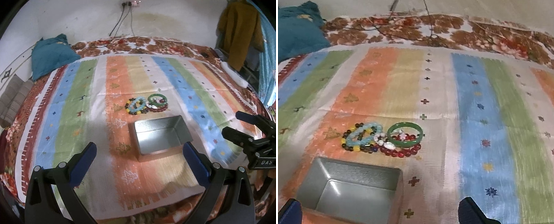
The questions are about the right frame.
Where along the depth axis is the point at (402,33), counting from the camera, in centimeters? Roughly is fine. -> Close to 88 cm.
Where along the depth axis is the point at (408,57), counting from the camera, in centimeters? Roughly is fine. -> Close to 70 cm.
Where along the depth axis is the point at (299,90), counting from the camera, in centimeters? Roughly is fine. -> Close to 56 cm.
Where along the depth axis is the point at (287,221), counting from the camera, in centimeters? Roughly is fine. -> Close to 7 cm.
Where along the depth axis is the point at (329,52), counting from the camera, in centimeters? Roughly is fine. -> Close to 77 cm.
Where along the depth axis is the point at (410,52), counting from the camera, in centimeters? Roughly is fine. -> Close to 73 cm.
